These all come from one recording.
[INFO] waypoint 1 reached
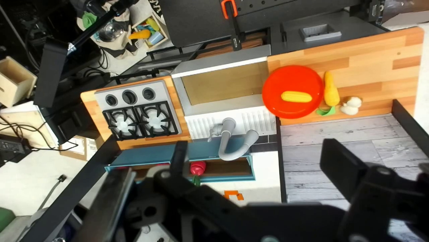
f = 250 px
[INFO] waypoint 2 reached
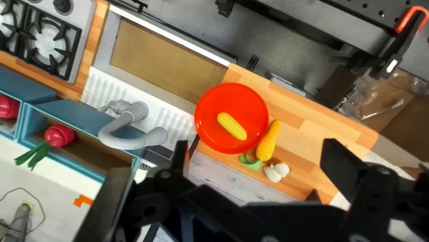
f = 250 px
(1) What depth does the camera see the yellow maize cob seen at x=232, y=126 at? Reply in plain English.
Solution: 24.4 in.
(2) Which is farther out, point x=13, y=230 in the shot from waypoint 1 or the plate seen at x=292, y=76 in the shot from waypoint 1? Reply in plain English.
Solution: point x=13, y=230 in the shot from waypoint 1
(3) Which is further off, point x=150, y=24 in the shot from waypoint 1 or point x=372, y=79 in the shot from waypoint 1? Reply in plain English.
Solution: Point x=150, y=24 in the shot from waypoint 1 is deeper.
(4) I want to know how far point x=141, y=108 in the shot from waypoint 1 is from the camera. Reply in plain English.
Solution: Estimated at 38.2 in.
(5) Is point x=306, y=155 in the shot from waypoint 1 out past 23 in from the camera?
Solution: yep
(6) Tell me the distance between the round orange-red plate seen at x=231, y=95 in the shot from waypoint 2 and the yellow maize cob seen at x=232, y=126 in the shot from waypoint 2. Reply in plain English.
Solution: Best guess: 3.0 in.
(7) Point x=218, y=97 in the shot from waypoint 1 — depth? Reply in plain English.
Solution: I'd estimate 39.1 in.
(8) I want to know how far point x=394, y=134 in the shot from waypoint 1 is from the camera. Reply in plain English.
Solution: I'd estimate 27.7 in.
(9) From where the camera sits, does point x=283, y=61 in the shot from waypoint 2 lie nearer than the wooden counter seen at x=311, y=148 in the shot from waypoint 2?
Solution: nope
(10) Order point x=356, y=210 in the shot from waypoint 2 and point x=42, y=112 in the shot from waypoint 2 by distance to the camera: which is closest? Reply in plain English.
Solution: Point x=356, y=210 in the shot from waypoint 2 is closer.
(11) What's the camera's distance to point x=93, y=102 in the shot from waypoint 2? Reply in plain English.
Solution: The camera is 28.7 in from point x=93, y=102 in the shot from waypoint 2.
